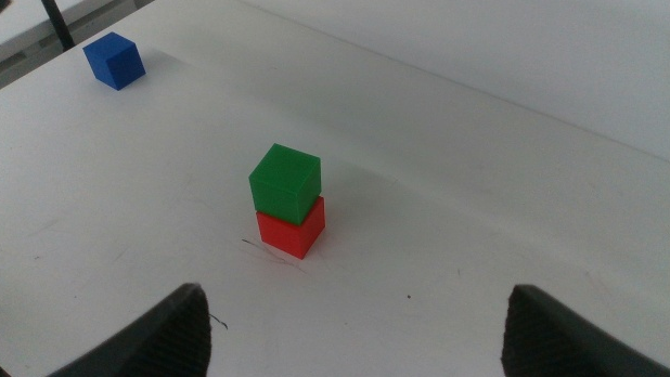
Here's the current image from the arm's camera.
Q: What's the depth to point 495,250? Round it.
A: Approximately 53 cm
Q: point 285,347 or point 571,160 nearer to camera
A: Point 285,347
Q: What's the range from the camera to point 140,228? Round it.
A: Approximately 54 cm
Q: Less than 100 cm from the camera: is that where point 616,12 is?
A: Yes
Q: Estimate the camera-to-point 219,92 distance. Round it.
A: Approximately 68 cm
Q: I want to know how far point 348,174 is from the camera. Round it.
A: Approximately 59 cm
